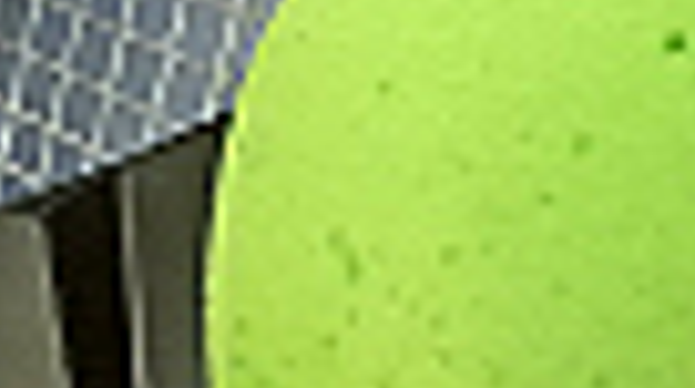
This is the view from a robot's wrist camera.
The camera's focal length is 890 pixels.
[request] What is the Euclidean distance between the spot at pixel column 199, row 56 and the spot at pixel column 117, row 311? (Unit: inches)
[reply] 12.7in
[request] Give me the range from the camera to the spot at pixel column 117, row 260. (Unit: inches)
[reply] 17.4in
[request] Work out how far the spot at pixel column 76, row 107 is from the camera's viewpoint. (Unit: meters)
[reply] 0.778m
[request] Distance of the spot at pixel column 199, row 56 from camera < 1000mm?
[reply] yes
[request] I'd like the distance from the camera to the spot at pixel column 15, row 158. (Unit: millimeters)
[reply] 818mm
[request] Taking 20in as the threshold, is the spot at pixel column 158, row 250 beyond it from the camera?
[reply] no
